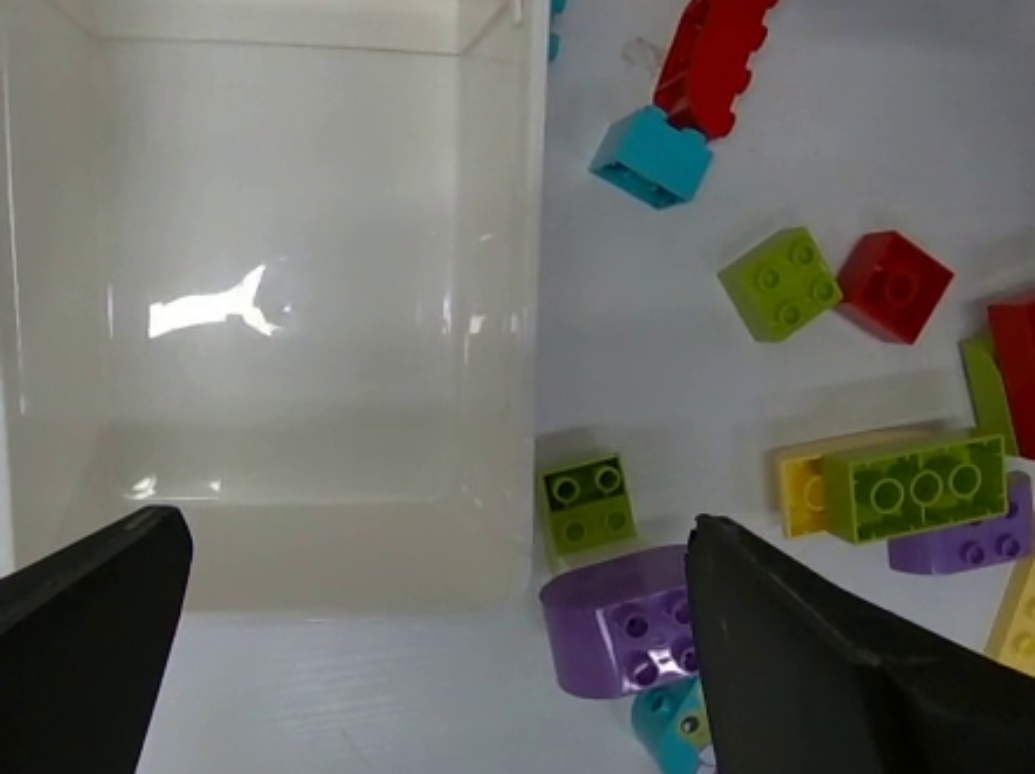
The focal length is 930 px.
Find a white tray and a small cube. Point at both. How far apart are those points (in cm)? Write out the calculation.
White tray: at (261, 80), depth ≈ 31.8 cm
Small cube: at (658, 163), depth ≈ 31.5 cm
Gap in the image plane ≈ 14.0 cm
Depth gap = 31.8 − 31.5 = 0.3 cm
Distance = √(gap in the image plane² + depth gap²) = √(14.0² + 0.3²) = 14.0 cm
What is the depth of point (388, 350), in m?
0.339
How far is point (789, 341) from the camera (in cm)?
36.5
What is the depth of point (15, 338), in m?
0.242
